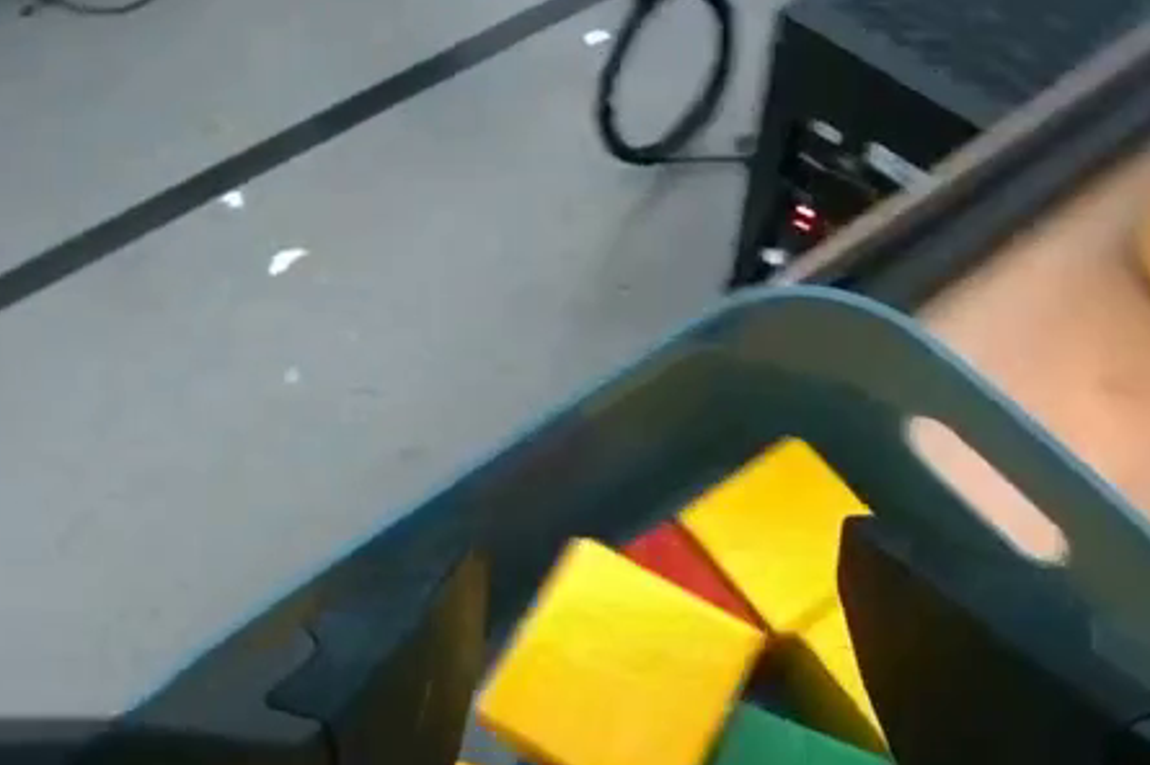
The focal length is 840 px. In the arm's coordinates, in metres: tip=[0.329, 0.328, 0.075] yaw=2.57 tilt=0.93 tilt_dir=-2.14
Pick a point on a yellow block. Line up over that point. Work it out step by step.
Yellow block: pixel (616, 670)
Going straight down, the gripper lands at: (651, 634)
Offset right in the image ≈ -0.005 m
Offset up in the image ≈ -0.005 m
Image right, in the arm's axes = (cos(yaw), sin(yaw)) = (cos(2.57), sin(2.57)) = (-0.841, 0.541)
Image up, in the arm's axes = (-sin(yaw), cos(yaw)) = (-0.541, -0.841)
Move = offset right × image right + offset up × image up = -0.005 × (-0.841, 0.541) + (-0.005) × (-0.541, -0.841) = (0.007, 0.001) m
Goal = tip + move = (0.329, 0.328) + (0.007, 0.001) = (0.336, 0.329) m
Distance to move = √(0.007² + 0.001²) = 0.007 m
Lined up already (within 0.02 m)? 0.007 < 0.02, so yes
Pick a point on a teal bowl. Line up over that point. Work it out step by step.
Teal bowl: pixel (1094, 528)
Going straight down, the gripper lands at: (651, 634)
Offset right in the image ≈ 0.073 m
Offset up in the image ≈ 0.015 m
Image right, in the arm's axes = (cos(yaw), sin(yaw)) = (cos(2.57), sin(2.57)) = (-0.841, 0.541)
Image up, in the arm's axes = (-sin(yaw), cos(yaw)) = (-0.541, -0.841)
Move = offset right × image right + offset up × image up = 0.073 × (-0.841, 0.541) + 0.015 × (-0.541, -0.841) = (-0.070, 0.027) m
Goal = tip + move = (0.329, 0.328) + (-0.070, 0.027) = (0.259, 0.355) m
Distance to move = √((-0.070)² + 0.027²) = 0.075 m
Lined up already (within 0.02 m)? 0.075 ≥ 0.02, so no
